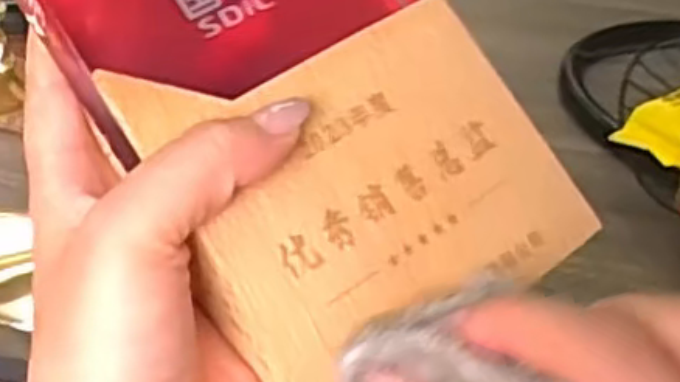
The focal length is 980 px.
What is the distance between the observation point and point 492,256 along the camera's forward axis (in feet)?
1.014

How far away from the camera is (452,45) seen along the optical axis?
0.321 metres

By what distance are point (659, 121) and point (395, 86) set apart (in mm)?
253

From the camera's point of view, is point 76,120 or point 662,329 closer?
point 662,329

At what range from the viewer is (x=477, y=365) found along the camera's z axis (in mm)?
260

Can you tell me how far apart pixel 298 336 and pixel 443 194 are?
6.6 centimetres

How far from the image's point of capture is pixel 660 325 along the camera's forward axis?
0.829 feet

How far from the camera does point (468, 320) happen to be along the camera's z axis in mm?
264

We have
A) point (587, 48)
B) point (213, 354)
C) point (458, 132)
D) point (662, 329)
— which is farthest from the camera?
point (587, 48)

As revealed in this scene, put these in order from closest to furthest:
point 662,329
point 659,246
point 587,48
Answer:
point 662,329, point 659,246, point 587,48

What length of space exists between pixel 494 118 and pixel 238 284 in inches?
4.10

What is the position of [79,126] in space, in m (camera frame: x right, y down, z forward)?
(-0.080, -0.020, 0.296)

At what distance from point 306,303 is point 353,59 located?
8.0 cm

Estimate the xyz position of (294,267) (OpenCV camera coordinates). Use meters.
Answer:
(-0.013, 0.022, 0.280)

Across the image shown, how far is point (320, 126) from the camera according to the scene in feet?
0.976

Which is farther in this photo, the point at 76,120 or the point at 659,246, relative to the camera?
the point at 659,246

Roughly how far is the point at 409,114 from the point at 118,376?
0.121 meters

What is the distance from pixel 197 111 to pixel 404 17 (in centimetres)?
8.0

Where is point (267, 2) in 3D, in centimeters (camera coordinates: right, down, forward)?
(-2.4, -6.4, 32.5)

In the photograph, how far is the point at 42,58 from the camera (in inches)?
11.78

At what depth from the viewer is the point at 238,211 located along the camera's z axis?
0.916 ft

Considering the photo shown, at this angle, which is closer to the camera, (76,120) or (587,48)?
(76,120)

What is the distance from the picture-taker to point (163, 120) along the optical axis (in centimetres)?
27.8
